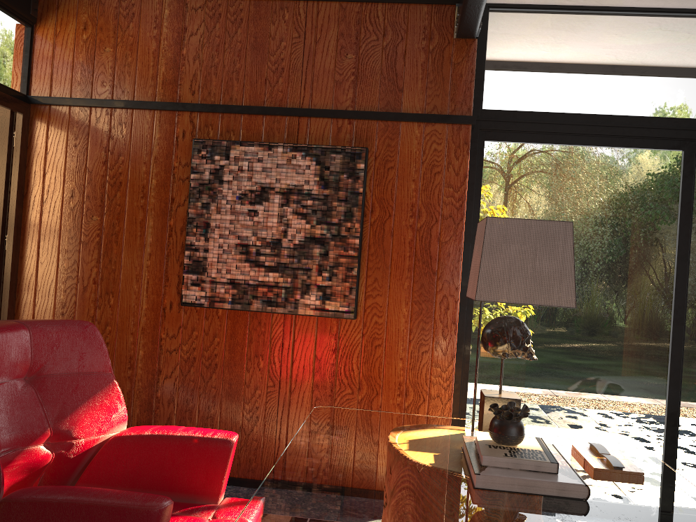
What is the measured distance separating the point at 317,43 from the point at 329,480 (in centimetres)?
236

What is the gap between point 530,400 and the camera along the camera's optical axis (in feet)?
10.4

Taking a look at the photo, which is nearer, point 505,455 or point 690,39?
point 505,455

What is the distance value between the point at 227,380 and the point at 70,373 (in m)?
1.46

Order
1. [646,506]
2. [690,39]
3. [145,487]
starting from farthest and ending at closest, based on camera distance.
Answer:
[690,39] → [145,487] → [646,506]

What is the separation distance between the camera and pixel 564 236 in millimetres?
1981

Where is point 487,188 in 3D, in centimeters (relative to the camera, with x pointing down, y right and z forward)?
(-37, 72, 320)

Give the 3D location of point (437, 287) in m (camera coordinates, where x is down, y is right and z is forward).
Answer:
(0.14, 0.45, 3.13)

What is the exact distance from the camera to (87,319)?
3314 mm

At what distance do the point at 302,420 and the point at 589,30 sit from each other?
247cm

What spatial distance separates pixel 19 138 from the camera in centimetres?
330

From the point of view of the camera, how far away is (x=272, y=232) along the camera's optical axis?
317 centimetres

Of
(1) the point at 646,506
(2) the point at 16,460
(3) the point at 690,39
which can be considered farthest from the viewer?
(3) the point at 690,39

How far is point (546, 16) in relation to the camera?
318 cm

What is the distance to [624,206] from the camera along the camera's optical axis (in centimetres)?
313

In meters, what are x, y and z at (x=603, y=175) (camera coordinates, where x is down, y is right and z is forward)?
(-0.43, 1.29, 3.14)

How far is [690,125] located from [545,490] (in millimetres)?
2313

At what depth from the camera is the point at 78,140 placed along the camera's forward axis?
3.34 m

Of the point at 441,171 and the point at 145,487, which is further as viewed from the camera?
the point at 441,171

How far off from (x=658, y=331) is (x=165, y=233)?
257 cm

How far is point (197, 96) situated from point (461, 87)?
54.1 inches

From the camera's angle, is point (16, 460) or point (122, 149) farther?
point (122, 149)

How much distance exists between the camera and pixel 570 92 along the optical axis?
316 centimetres
